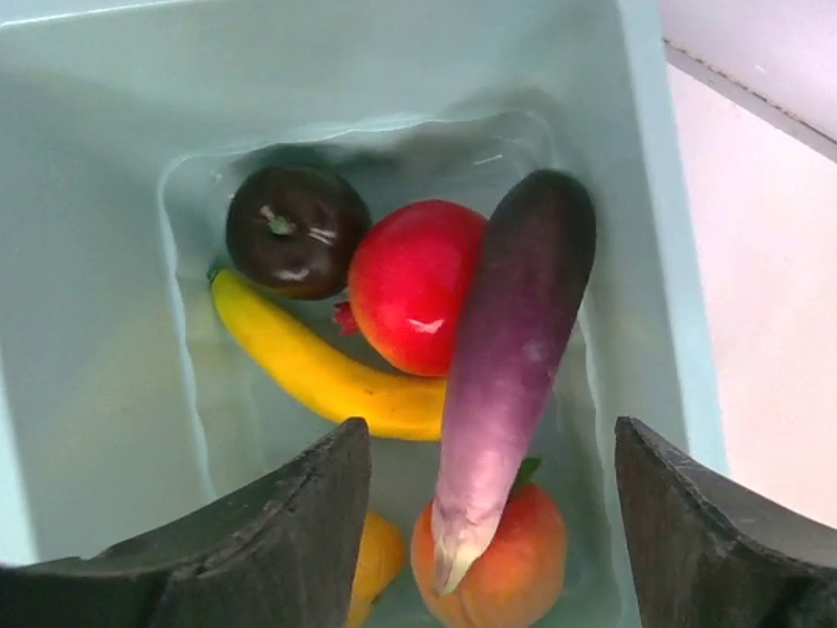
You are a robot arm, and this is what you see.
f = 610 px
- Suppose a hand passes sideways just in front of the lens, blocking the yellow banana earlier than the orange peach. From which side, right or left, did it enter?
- left
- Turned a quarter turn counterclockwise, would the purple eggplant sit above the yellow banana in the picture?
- yes
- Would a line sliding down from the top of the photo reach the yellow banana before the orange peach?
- yes
